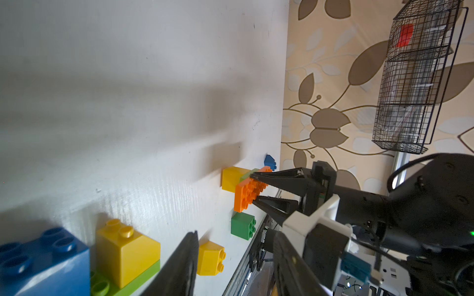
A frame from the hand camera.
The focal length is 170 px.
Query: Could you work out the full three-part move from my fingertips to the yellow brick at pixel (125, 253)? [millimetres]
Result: left by 73 mm; down by 19 mm; forward by 5 mm
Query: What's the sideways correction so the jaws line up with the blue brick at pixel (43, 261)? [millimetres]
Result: left by 92 mm
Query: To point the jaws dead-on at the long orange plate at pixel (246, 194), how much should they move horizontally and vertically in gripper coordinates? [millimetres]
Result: right by 14 mm; down by 75 mm
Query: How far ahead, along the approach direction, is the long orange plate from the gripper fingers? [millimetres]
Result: ~121 mm
